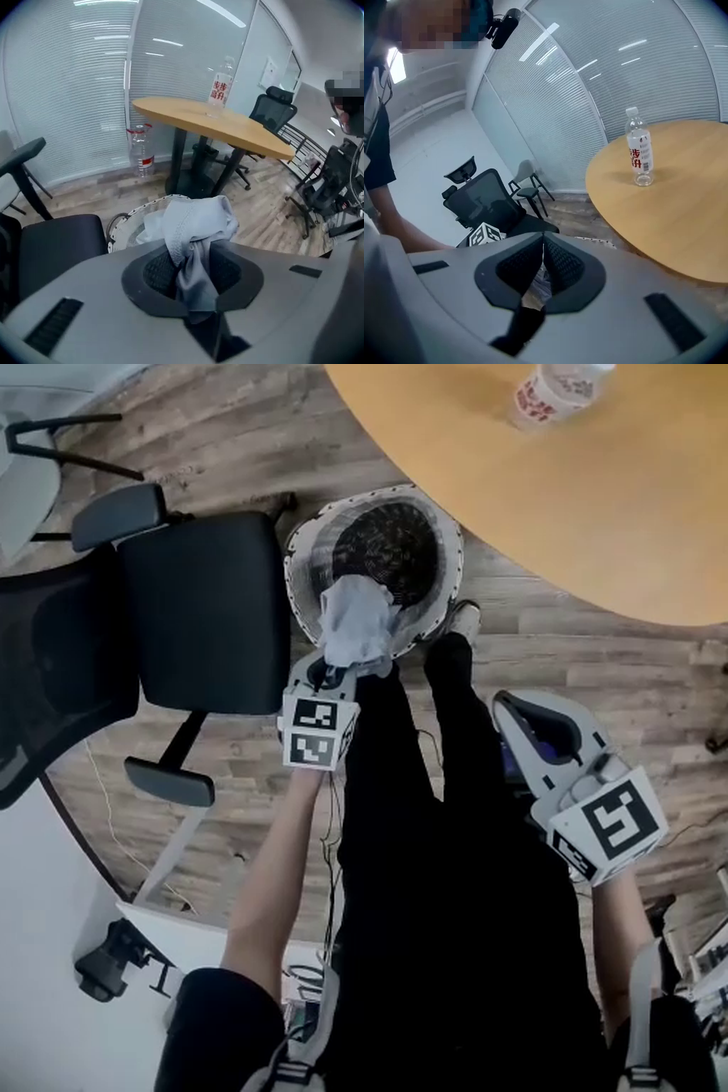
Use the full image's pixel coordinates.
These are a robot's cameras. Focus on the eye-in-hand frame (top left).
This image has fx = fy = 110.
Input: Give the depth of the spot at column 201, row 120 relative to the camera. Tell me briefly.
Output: I'd say 28.4 centimeters.
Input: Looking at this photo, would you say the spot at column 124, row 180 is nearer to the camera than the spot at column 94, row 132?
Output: no
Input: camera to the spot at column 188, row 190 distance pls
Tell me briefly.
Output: It's 106.6 centimeters away.
